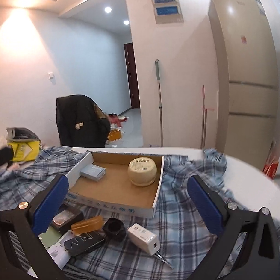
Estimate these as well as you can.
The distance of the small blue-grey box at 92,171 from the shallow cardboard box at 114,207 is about 158mm.
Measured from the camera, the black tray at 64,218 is 249mm away.
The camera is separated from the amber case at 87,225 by 204mm.
